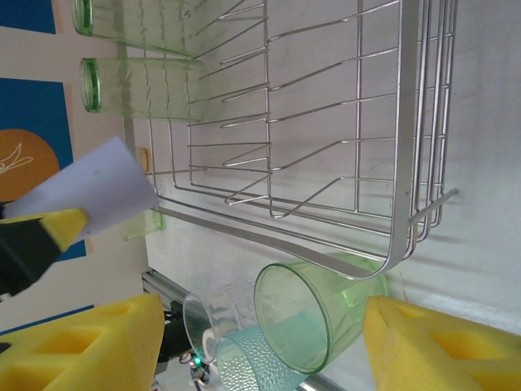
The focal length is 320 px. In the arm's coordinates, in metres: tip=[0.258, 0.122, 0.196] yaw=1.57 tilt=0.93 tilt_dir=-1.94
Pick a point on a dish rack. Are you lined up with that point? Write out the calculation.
Dish rack: pixel (362, 75)
Spot straight below the gripper: (399, 254)
Offset right in the image ≈ -0.099 m
Offset up in the image ≈ 0.103 m
Image right, in the arm's axes = (cos(yaw), sin(yaw)) = (cos(1.57), sin(1.57)) = (0.001, 1.000)
Image up, in the arm's axes = (-sin(yaw), cos(yaw)) = (-1.000, 0.001)
Move = offset right × image right + offset up × image up = -0.099 × (0.001, 1.000) + 0.103 × (-1.000, 0.001) = (-0.103, -0.099) m
Goal = tip + move = (0.258, 0.122) + (-0.103, -0.099) = (0.155, 0.023) m
Length of the move = √((-0.103)² + (-0.099)²) = 0.143 m
Lined up (within 0.02 m)? 0.143 ≥ 0.02, so no
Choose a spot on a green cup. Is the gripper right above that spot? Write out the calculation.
Green cup: pixel (310, 309)
Spot straight below the gripper: (399, 254)
Offset right in the image ≈ -0.115 m
Offset up in the image ≈ -0.102 m
Image right, in the arm's axes = (cos(yaw), sin(yaw)) = (cos(1.57), sin(1.57)) = (0.001, 1.000)
Image up, in the arm's axes = (-sin(yaw), cos(yaw)) = (-1.000, 0.001)
Move = offset right × image right + offset up × image up = -0.115 × (0.001, 1.000) + (-0.102) × (-1.000, 0.001) = (0.102, -0.115) m
Goal = tip + move = (0.258, 0.122) + (0.102, -0.115) = (0.360, 0.007) m
Length of the move = √(0.102² + (-0.115)²) = 0.154 m
Lined up (within 0.02 m)? 0.154 ≥ 0.02, so no
